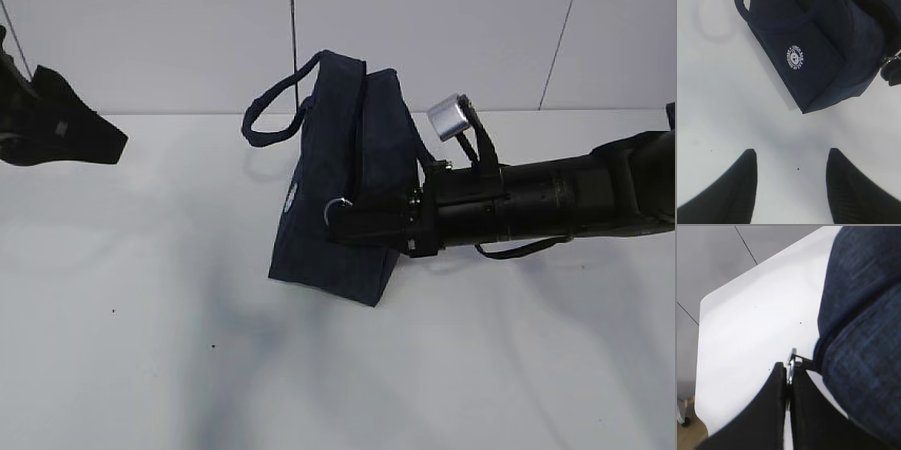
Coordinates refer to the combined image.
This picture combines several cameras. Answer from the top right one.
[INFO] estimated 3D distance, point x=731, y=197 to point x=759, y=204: 275 mm.
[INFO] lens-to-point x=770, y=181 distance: 341 mm.
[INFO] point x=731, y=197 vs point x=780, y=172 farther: Point x=780, y=172.
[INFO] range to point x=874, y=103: 407 mm.
